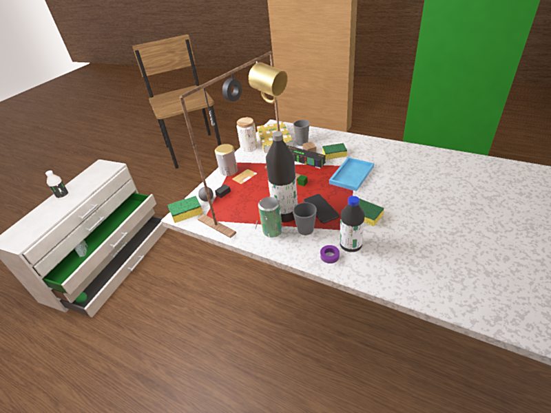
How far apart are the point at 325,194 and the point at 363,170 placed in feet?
0.668

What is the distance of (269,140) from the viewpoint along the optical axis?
156.4 centimetres

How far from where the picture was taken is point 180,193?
8.620ft

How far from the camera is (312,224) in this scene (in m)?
1.127

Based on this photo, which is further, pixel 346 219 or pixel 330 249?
pixel 330 249

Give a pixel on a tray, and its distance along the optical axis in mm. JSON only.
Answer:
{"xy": [351, 173], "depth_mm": 1378}

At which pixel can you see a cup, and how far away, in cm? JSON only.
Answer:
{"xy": [302, 131], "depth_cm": 151.6}

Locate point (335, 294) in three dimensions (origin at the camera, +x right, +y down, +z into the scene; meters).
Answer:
(0.304, 0.452, 1.835)

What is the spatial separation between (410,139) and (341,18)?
101.1cm

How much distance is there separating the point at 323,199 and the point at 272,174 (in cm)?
26.2

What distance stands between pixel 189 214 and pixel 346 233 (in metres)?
0.555

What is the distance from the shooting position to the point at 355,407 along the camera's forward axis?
1427 mm

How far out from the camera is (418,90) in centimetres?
205.3

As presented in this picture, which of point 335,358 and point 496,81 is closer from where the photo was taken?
point 335,358

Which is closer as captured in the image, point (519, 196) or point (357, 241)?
point (357, 241)

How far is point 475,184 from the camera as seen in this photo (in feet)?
4.163

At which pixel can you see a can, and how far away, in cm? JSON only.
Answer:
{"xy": [226, 160], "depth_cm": 139.4}

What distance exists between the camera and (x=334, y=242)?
44.03 inches

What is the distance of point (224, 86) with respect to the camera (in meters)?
1.044

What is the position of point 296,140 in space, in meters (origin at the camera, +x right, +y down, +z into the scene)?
(0.091, -0.289, 1.567)
